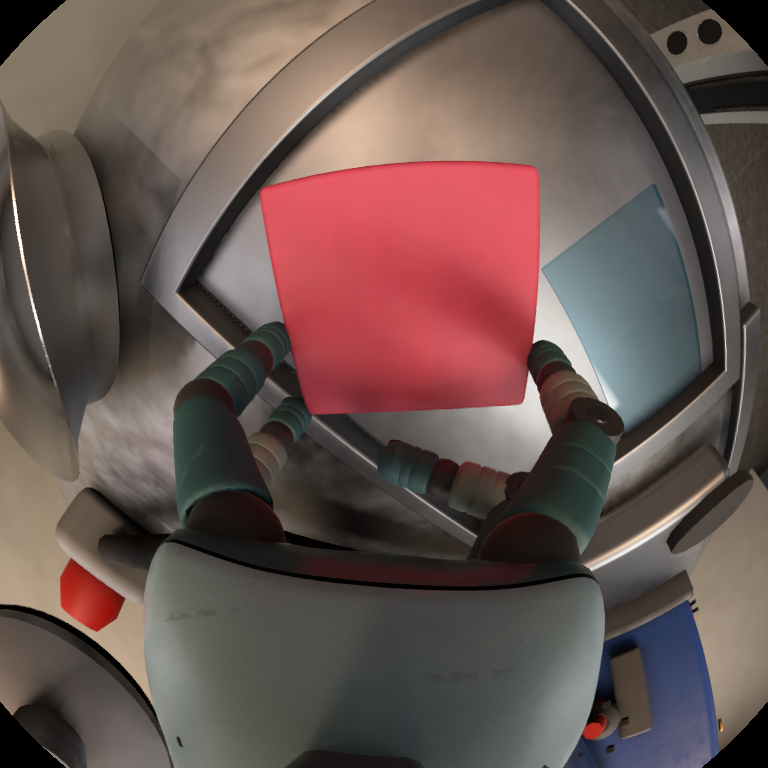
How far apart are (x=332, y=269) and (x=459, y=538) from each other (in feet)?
0.908

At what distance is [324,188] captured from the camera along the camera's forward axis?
3.35 inches

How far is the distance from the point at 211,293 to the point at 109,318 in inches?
4.85

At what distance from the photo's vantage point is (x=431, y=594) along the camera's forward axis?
0.029m

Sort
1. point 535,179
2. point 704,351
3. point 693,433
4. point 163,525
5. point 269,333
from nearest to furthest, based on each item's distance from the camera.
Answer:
point 535,179 → point 269,333 → point 704,351 → point 693,433 → point 163,525

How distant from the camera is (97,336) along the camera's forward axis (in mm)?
174

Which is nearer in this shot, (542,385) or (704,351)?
(542,385)

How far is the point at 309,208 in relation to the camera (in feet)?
0.292

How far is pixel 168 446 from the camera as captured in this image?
0.286m

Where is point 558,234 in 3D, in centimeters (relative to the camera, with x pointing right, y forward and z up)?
(10.1, 13.8, 8.6)

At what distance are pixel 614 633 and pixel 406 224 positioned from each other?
93.8 cm

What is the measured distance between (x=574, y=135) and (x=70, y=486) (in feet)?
3.692

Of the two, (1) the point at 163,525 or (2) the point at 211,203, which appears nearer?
(2) the point at 211,203

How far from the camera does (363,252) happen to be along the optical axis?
97 mm

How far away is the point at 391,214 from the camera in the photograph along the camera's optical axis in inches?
3.51

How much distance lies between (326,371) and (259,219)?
0.105m

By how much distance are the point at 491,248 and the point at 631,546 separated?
39.4cm

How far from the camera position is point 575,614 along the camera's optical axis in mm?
24

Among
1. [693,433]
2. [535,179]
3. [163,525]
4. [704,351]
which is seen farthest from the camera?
[163,525]

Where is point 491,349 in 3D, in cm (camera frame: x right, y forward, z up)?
(4.2, 11.2, 1.4)

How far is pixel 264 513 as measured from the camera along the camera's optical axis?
0.046 m

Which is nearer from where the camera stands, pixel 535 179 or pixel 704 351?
pixel 535 179

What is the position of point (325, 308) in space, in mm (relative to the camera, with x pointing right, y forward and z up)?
(-22, 108, 28)
